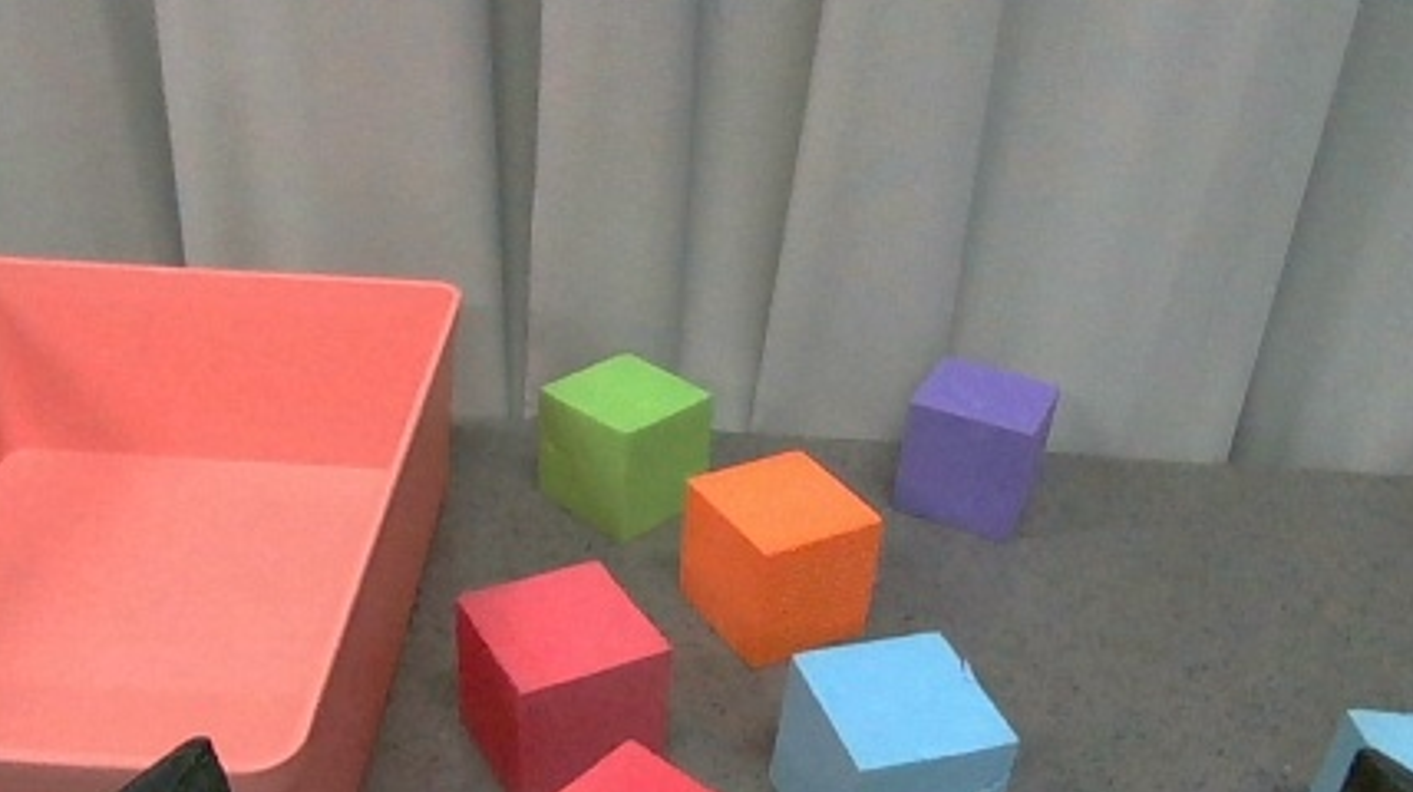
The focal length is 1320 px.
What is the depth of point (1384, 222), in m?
0.660
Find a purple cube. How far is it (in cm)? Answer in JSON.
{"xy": [975, 417], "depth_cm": 63.0}
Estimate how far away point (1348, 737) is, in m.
0.458
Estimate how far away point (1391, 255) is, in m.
0.666
